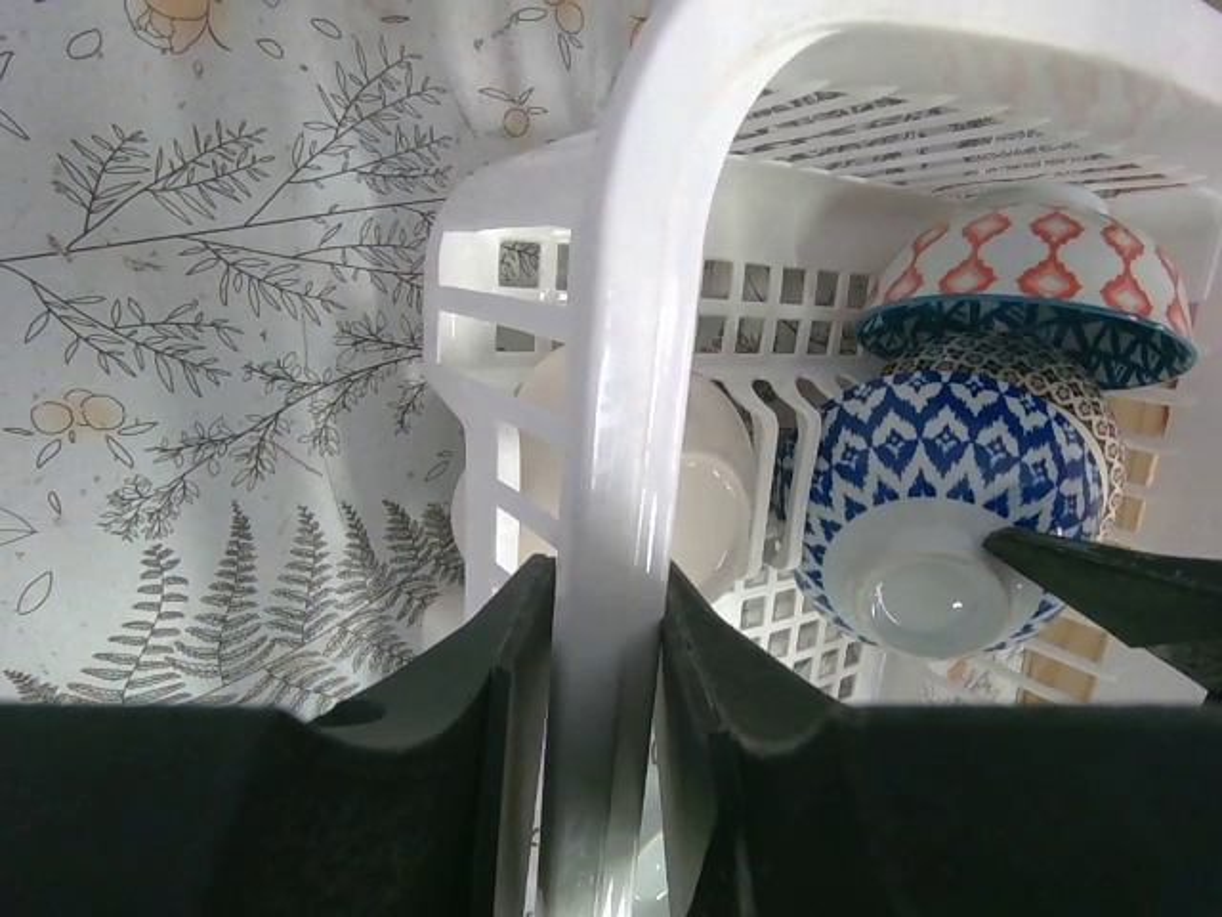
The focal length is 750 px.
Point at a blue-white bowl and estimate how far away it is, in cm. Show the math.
Location: (936, 459)
Endpoints: (810, 494), (1094, 538)
Span in the image = sqrt((1094 - 810)^2 + (538 - 494)^2) = 287 px
Real span ≈ 8.8 cm
Distance = focal length * real span / span in the image = 750 * 8.8 / 287 = 23.0 cm
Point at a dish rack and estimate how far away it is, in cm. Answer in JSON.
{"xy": [604, 256], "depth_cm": 9.5}
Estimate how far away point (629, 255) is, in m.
0.10
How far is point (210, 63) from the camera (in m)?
0.18
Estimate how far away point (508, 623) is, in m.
0.10
